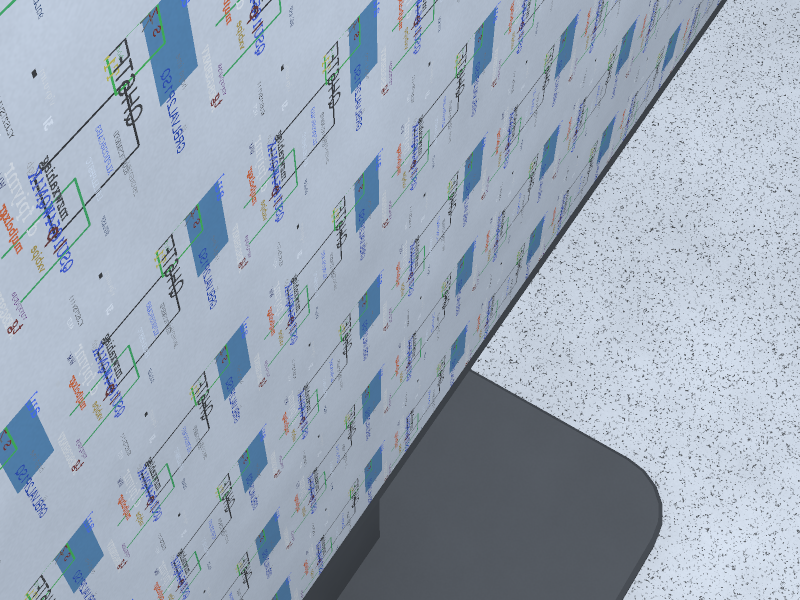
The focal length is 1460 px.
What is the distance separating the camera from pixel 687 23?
1.802ft

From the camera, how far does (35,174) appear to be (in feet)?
0.66

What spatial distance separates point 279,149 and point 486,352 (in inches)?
13.92

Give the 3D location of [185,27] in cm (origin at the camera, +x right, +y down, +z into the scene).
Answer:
(-3.2, -4.1, 21.9)

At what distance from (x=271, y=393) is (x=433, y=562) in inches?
9.47

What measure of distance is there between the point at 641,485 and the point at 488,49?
270 mm

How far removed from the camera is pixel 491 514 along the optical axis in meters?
0.57

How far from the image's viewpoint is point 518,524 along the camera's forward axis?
567 millimetres

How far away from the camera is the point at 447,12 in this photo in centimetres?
31.5

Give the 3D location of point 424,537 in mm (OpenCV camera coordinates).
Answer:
(9, 92, 565)

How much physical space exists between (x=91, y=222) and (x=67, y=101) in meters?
0.03

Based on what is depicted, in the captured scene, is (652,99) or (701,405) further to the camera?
(701,405)

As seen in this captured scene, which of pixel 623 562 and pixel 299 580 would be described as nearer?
pixel 299 580

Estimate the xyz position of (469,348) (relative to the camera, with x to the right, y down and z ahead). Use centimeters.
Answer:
(2.3, 1.6, 49.4)

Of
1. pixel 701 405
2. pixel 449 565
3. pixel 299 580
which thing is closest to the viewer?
pixel 299 580

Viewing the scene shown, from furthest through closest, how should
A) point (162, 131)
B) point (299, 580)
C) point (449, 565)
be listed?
point (449, 565) > point (299, 580) > point (162, 131)

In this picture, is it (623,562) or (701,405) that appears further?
(701,405)

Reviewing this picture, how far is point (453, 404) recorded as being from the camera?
0.59 metres

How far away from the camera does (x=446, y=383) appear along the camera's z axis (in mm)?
489

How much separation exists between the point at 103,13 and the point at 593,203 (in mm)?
475

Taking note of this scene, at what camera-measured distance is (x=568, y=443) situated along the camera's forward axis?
58.5cm

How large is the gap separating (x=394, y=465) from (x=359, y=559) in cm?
8.4

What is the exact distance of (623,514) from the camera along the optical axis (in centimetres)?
57.0
